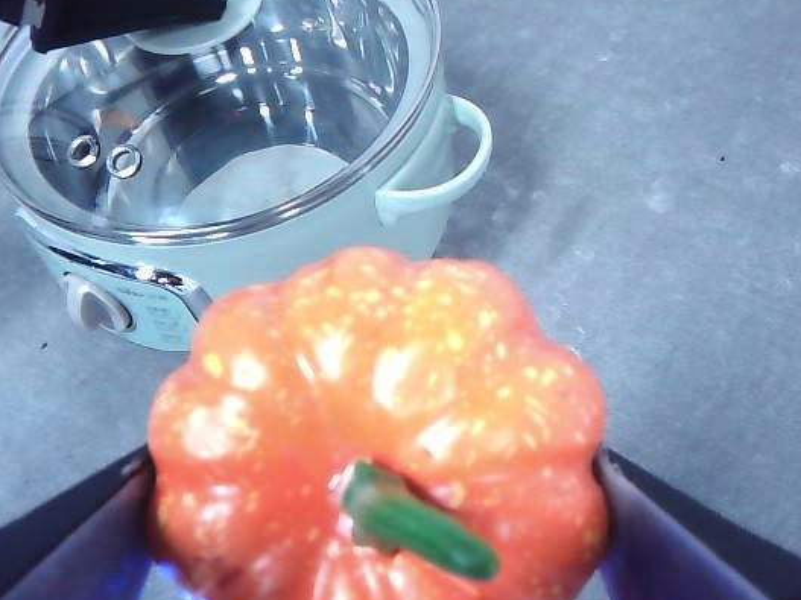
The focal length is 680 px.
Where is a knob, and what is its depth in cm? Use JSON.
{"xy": [94, 307], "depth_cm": 34.4}
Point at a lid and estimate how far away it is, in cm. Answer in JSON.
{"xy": [125, 140], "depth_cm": 45.1}
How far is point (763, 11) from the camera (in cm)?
53.7
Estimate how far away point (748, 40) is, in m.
0.52
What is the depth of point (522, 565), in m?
0.09
